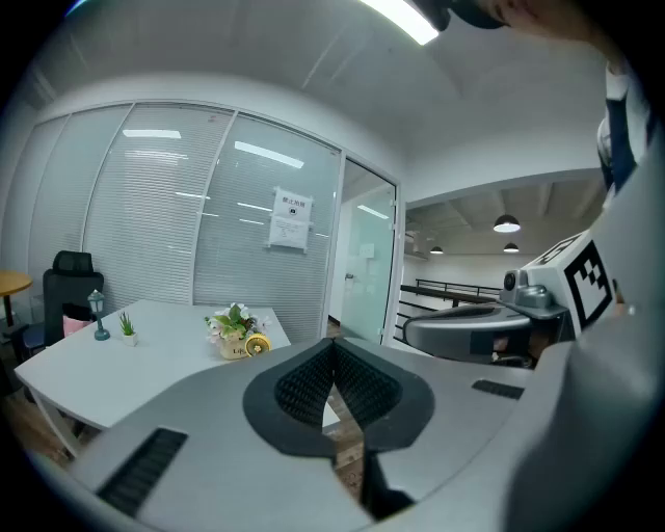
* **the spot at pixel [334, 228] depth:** 144.2 centimeters
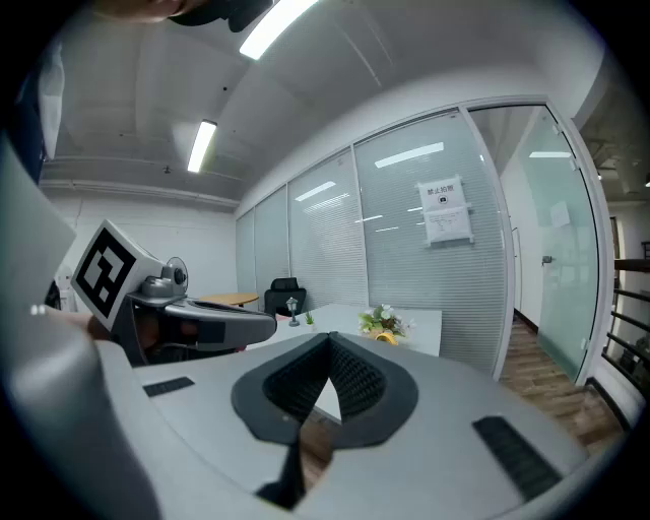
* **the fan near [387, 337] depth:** 42.6 centimeters
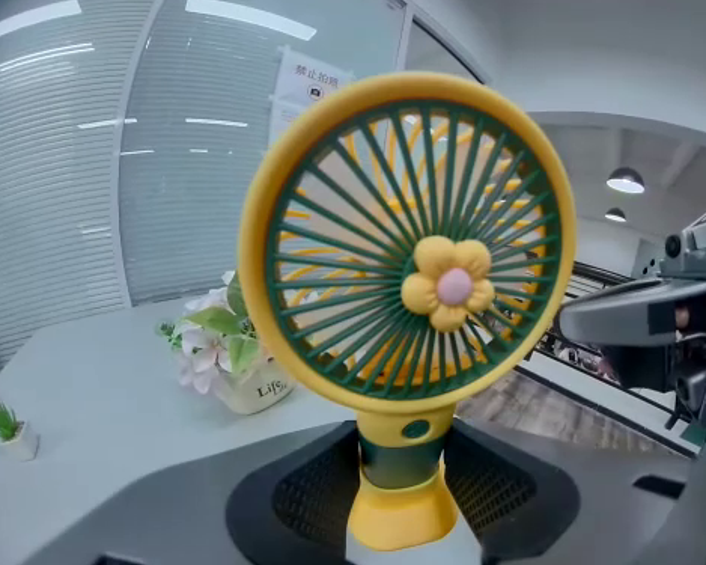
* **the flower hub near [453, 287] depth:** 5.2 centimeters
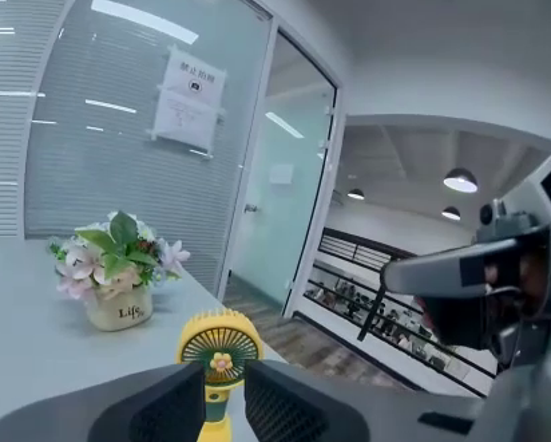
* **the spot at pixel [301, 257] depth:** 200.3 centimeters
